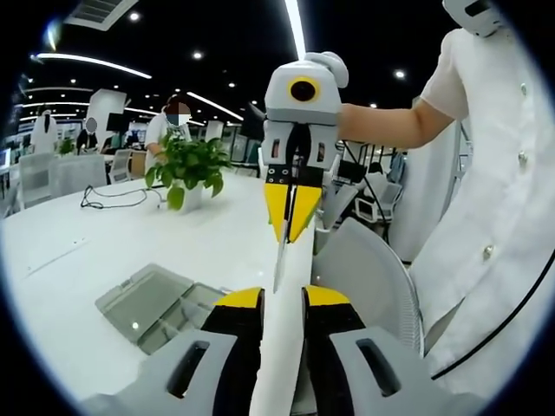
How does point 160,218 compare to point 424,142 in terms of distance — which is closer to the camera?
point 424,142

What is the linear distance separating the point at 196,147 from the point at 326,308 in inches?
26.46

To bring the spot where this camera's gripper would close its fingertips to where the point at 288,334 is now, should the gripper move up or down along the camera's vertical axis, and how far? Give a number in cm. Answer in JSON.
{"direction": "down", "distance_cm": 14.7}

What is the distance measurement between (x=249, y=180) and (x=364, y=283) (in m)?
1.51

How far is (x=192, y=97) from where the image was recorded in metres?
4.17

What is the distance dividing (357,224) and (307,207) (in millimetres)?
322

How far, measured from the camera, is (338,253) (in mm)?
404

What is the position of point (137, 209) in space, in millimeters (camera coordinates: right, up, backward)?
(-559, -10, -548)

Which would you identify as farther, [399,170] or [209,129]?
[209,129]

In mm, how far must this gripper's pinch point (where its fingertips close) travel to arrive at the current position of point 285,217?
56

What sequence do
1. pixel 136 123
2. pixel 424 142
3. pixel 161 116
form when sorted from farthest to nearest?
pixel 136 123 > pixel 161 116 > pixel 424 142

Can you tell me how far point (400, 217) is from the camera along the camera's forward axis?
218.0cm

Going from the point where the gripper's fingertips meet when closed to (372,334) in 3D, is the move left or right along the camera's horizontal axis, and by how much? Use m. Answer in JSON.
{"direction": "right", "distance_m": 0.033}

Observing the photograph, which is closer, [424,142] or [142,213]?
[424,142]

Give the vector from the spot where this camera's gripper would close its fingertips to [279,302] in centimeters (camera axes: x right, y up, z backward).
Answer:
(-0.7, -12.5, -20.2)

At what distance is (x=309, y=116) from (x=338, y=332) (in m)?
0.18

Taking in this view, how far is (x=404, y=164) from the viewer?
225.1cm

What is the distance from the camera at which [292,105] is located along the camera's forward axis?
6.16 inches

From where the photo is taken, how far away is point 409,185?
6.779 feet

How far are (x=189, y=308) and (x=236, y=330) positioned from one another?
0.24 m

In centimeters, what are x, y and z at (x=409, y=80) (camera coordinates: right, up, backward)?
(218.5, 215.8, -194.4)

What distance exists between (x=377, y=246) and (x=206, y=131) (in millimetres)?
5815

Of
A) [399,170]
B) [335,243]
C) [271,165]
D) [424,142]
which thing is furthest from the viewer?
[399,170]

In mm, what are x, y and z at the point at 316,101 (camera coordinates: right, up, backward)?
(33, 99, -149)

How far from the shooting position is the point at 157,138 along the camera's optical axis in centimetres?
107.0

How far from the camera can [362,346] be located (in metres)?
0.05

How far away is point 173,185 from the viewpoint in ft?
1.88
